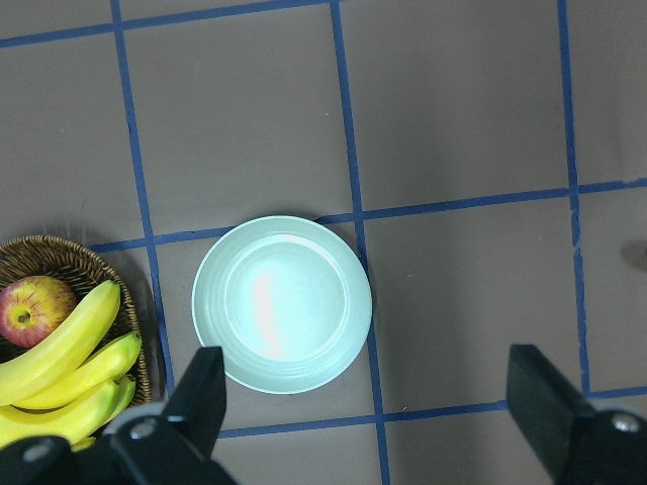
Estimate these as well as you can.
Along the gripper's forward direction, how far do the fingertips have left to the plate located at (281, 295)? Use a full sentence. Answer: Along where the gripper points, the separation between its tips and the plate located at (281, 295) is 14.0 in.
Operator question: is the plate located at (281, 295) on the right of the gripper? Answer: no
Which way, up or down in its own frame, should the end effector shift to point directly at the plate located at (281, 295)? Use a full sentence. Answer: For pointing at the plate located at (281, 295), the required vertical shift in the end effector's frame is down.
